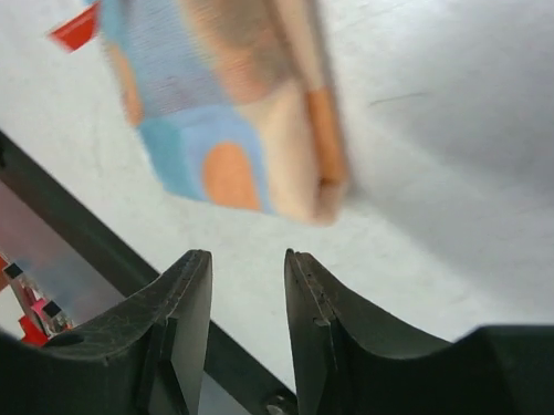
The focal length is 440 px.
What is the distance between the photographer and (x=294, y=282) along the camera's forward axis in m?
0.129

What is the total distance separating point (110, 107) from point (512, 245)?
0.254 meters

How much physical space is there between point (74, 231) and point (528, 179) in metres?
0.474

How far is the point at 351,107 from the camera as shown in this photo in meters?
0.181

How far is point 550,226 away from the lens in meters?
0.162

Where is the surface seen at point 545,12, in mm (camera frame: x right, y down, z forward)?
(76, -55, 126)

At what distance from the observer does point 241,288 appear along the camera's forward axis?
332 mm

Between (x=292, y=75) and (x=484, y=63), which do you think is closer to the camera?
(x=484, y=63)

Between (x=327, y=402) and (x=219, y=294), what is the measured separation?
0.957ft

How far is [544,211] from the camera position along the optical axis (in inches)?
6.31

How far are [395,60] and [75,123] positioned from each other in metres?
0.274

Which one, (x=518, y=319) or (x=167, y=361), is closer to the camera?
(x=167, y=361)

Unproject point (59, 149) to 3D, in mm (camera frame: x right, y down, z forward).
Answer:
(-202, -53, 390)

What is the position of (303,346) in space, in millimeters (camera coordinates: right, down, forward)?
(6, 35, 110)

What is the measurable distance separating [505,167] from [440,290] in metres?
0.076

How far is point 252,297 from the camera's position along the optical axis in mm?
329

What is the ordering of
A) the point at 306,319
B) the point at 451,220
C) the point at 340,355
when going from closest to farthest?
the point at 340,355 < the point at 306,319 < the point at 451,220

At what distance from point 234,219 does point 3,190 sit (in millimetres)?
473

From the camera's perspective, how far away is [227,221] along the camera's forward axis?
289 millimetres

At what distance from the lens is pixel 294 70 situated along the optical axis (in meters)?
0.171

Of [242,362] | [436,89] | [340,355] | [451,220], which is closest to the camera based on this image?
[340,355]

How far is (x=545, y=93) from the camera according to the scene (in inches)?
5.43

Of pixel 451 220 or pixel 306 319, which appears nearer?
pixel 306 319
